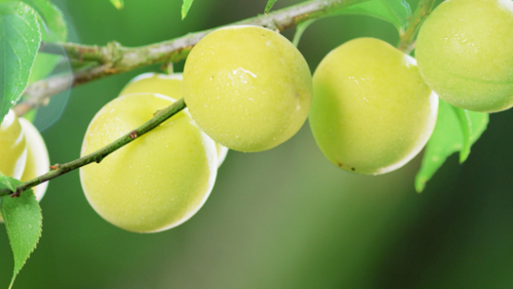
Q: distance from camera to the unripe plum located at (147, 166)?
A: About 6.8 inches
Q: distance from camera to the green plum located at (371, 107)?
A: About 7.2 inches
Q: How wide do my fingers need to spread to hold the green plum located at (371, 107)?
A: About 1.4 inches
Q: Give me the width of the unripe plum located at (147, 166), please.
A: About 1.4 inches
